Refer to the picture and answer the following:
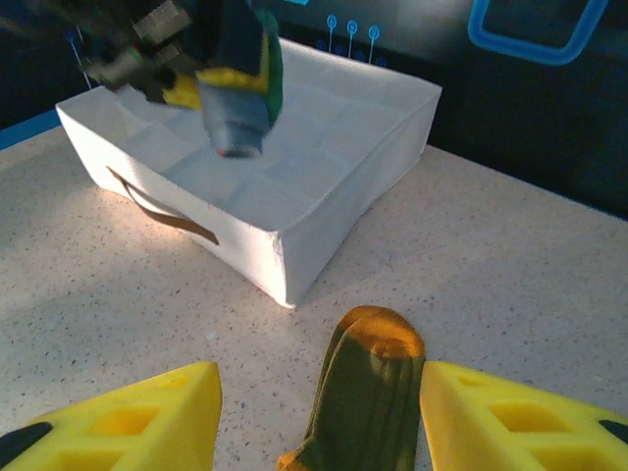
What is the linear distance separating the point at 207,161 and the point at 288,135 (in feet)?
0.327

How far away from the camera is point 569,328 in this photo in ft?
1.201

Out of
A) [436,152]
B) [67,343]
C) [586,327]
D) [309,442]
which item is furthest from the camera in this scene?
[436,152]

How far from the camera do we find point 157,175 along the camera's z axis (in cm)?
34.9

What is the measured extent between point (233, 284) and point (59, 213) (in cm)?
24.7

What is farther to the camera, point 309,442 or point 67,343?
point 67,343

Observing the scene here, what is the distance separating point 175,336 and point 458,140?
0.472m

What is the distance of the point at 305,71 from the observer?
53.9cm

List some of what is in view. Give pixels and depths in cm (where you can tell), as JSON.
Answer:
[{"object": "rolled sock", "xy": [240, 93], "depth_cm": 24.7}, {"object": "tray", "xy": [324, 186]}]

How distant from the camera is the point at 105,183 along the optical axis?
18.34 inches

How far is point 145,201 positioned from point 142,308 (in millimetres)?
109

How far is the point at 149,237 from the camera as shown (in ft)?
1.424

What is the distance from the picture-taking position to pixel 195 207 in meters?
0.340

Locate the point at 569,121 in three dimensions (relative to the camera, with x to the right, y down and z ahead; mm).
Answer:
(315, -147, 471)

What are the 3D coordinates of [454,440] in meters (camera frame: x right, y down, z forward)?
(0.026, 0.038, 0.072)

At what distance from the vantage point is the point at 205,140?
415 mm

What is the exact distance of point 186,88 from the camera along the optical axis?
23.8 centimetres

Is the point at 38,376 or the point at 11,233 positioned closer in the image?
the point at 38,376
